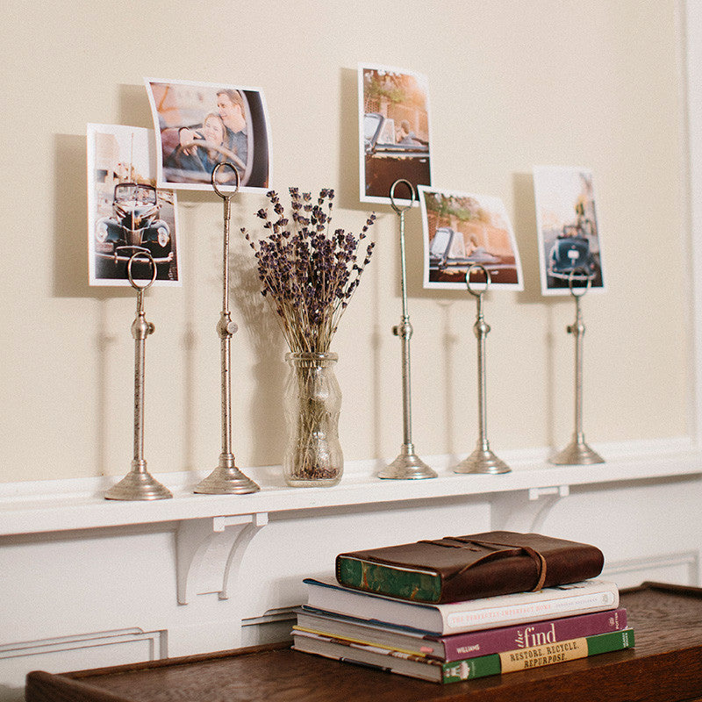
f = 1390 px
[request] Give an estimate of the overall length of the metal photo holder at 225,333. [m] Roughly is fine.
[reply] 0.3
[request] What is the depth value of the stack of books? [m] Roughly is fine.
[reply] 1.2
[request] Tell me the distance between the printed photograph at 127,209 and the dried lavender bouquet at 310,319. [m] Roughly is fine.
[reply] 0.2
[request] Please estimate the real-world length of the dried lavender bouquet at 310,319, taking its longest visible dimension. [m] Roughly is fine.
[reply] 0.3
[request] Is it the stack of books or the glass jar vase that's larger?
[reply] stack of books
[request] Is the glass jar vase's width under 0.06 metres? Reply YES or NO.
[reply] YES
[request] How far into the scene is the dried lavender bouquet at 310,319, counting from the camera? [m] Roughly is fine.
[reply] 1.3
